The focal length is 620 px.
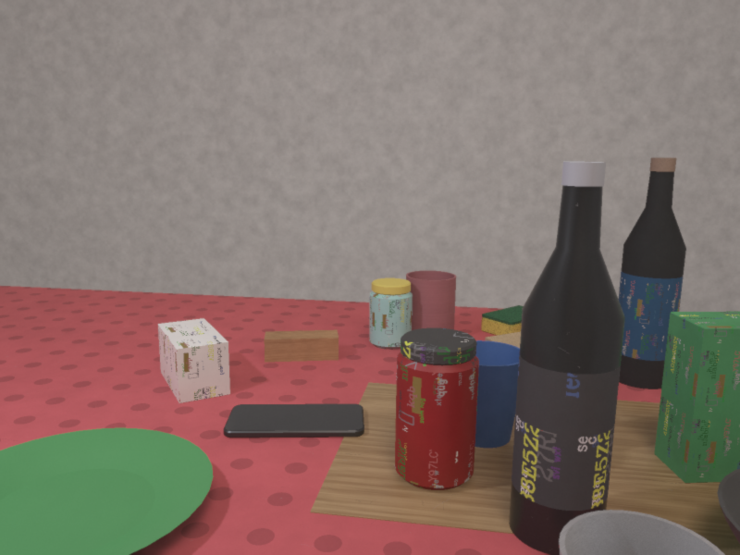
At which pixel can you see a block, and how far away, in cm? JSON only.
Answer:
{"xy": [301, 346], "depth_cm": 91.8}

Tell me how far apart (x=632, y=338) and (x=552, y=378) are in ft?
1.384

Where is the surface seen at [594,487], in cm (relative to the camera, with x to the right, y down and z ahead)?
(17.1, 16.0, 47.6)

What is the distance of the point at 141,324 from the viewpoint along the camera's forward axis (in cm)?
110.3

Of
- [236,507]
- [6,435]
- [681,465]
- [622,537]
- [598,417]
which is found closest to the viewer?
[622,537]

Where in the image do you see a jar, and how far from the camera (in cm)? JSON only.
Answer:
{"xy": [389, 312], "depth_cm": 96.1}

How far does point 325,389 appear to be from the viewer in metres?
0.815

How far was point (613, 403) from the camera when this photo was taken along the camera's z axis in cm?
47.2

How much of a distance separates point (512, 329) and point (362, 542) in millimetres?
596

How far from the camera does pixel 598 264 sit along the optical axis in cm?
45.9

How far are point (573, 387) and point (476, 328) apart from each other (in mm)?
640

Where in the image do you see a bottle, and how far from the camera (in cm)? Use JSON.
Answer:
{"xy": [651, 281], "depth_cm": 80.1}

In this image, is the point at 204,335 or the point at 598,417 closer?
the point at 598,417

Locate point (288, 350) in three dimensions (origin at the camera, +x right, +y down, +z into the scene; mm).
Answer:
(-120, 107, 917)

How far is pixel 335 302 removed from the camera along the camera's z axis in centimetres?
127.4

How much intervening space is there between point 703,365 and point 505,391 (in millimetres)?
183

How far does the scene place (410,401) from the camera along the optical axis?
0.565 meters

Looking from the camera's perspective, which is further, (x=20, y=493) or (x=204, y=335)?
(x=204, y=335)

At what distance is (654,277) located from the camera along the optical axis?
79.9 cm

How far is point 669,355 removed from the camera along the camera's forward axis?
0.620 m
